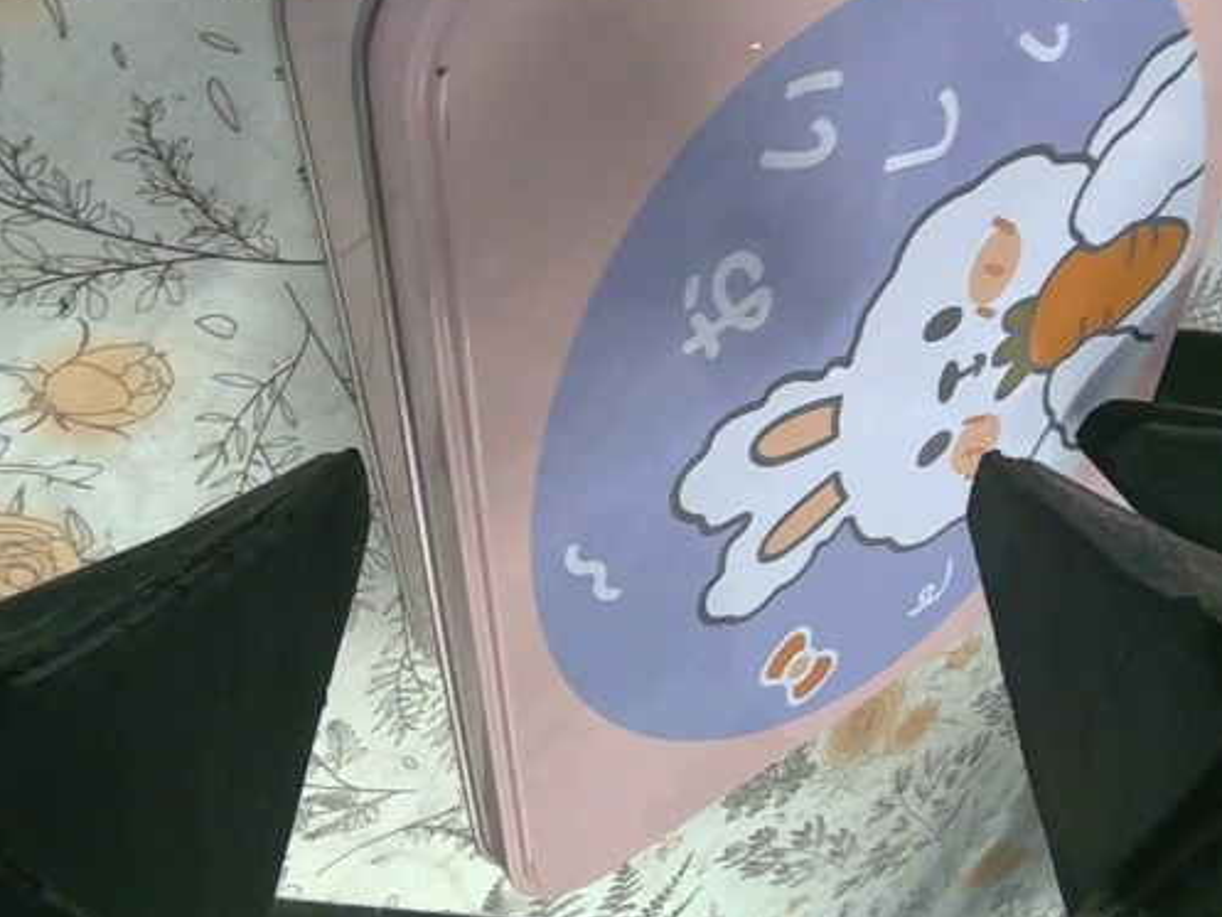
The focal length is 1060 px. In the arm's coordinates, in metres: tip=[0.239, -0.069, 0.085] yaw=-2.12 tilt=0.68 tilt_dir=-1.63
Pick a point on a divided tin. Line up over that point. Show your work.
Divided tin: at (775, 102)
Going straight down, the gripper lands at: (648, 455)
Error right in the image ≈ 0.019 m
Error up in the image ≈ 0.049 m
Image right, in the arm's axes = (cos(yaw), sin(yaw)) = (cos(-2.12), sin(-2.12)) = (-0.522, -0.853)
Image up, in the arm's axes = (-sin(yaw), cos(yaw)) = (0.853, -0.522)
Move = error right · image right + error up · image up = 0.019 · (-0.522, -0.853) + 0.049 · (0.853, -0.522) = (0.032, -0.042) m
Goal = tip + move = (0.239, -0.069) + (0.032, -0.042) = (0.271, -0.111) m
Distance to move = √(0.032² + (-0.042)²) = 0.053 m
Lined up to begin with (within 0.02 m)? 0.053 ≥ 0.02, so no
